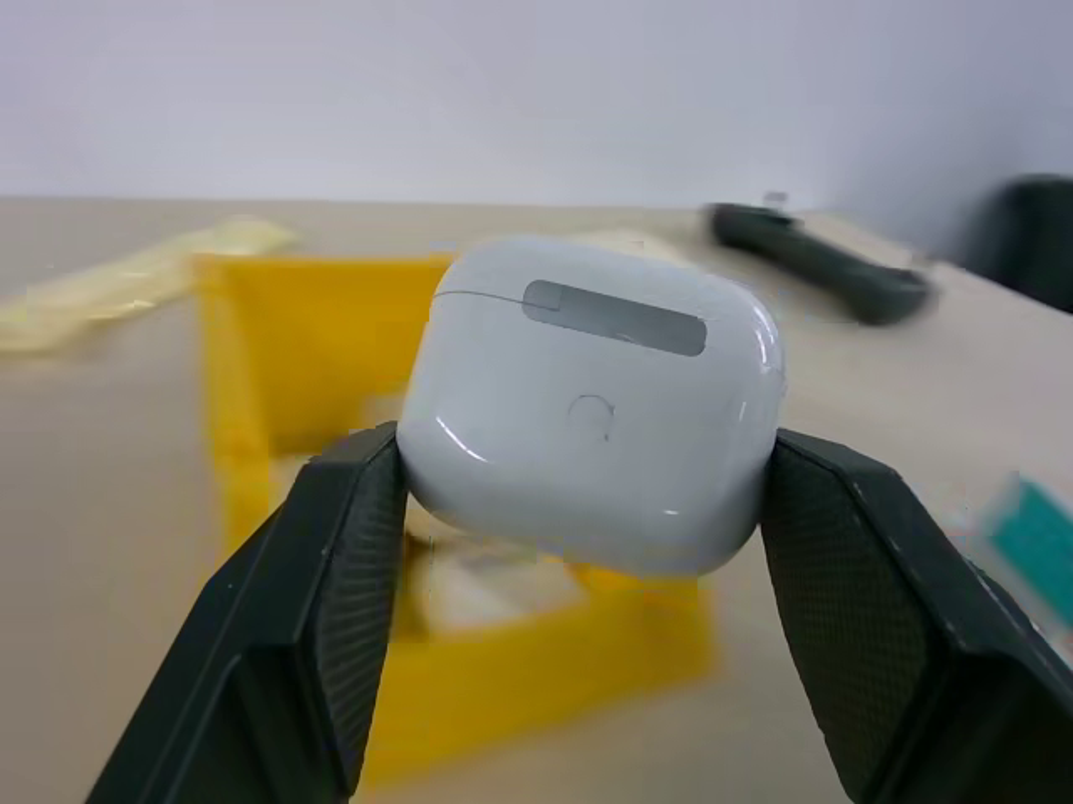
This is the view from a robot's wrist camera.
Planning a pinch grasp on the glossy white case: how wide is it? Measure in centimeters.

~5.1 centimetres

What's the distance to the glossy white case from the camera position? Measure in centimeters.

~9.1 centimetres

